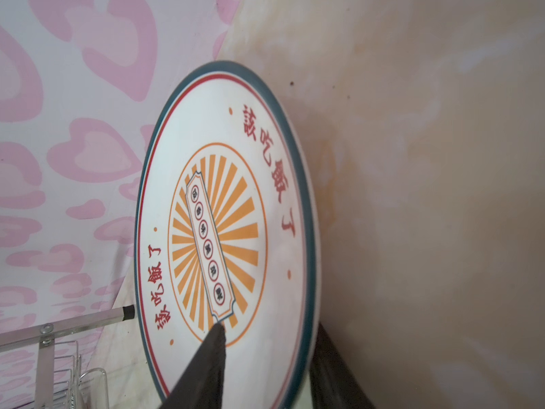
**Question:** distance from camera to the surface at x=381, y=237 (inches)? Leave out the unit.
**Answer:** 3.2

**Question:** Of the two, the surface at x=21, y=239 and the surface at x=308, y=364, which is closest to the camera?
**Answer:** surface at x=308, y=364

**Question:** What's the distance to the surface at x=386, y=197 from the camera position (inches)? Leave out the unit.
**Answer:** 3.1

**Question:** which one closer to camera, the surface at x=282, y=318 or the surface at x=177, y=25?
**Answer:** surface at x=282, y=318

